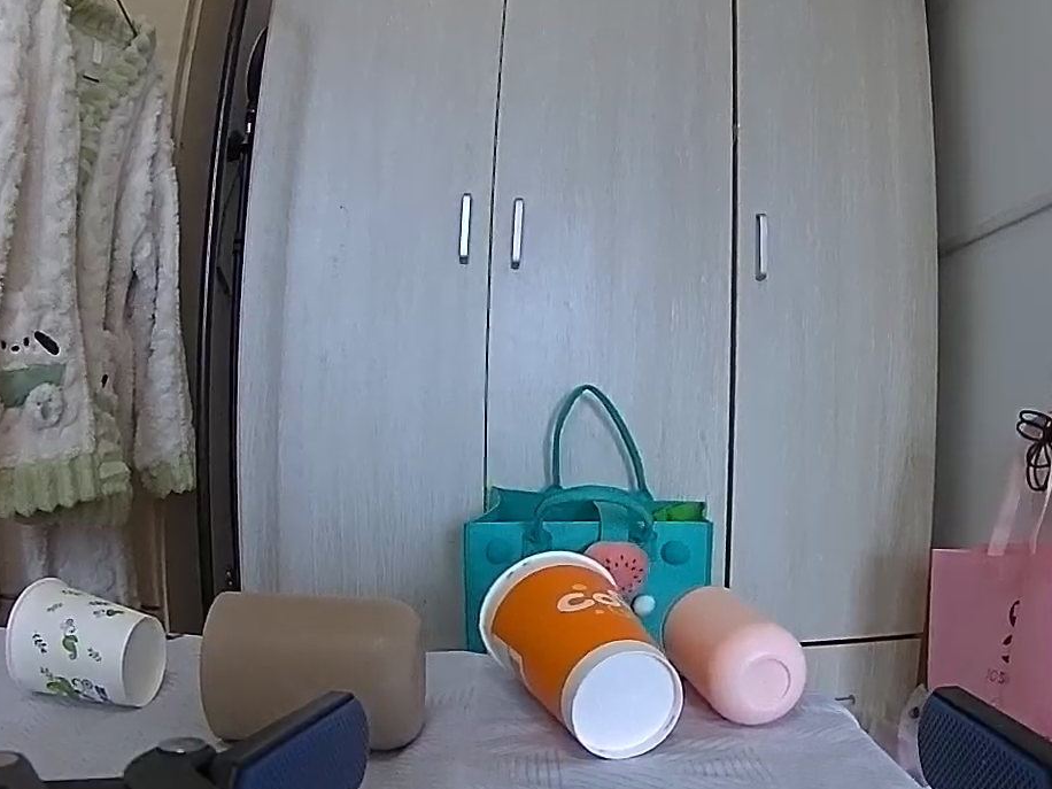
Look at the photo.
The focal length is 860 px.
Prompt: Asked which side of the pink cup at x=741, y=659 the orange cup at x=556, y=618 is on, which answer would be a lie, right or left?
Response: Right.

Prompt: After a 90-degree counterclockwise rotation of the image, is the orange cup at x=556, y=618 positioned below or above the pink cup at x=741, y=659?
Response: Below.

